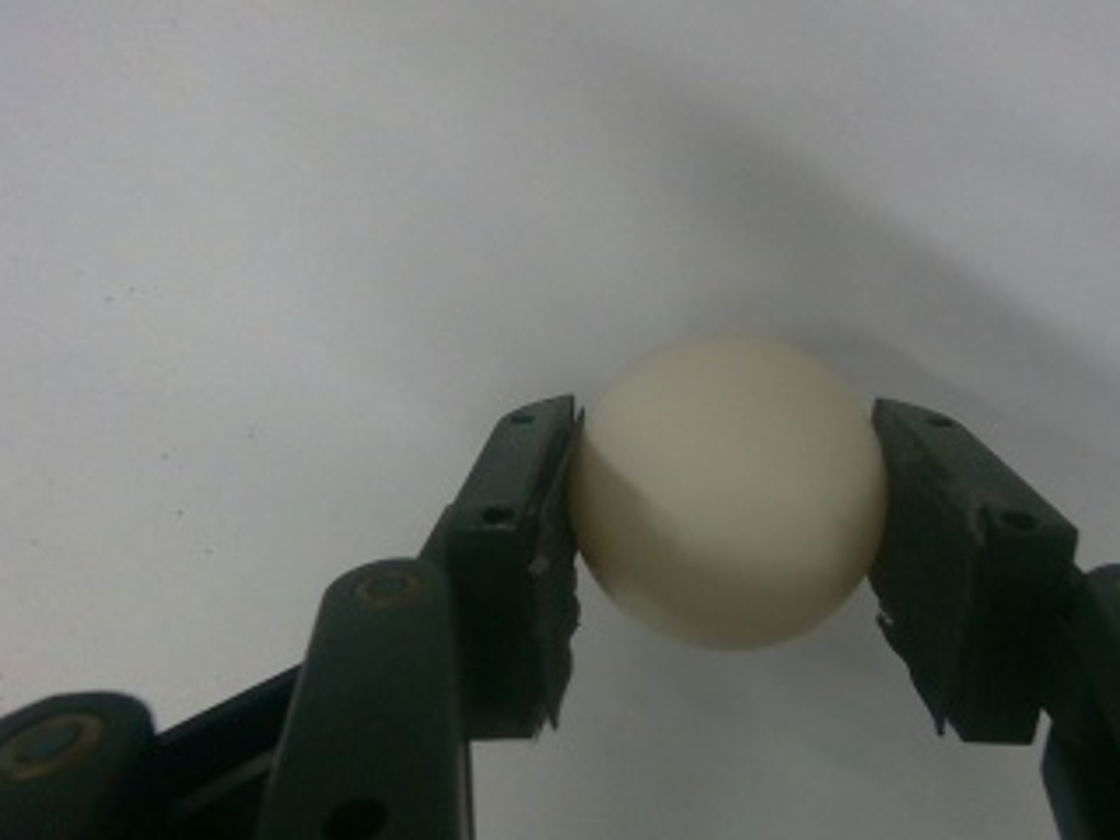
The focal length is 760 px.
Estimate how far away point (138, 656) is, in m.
0.136
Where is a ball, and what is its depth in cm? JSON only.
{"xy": [726, 463], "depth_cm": 7.5}
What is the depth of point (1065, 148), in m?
0.140
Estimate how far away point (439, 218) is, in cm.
13.8
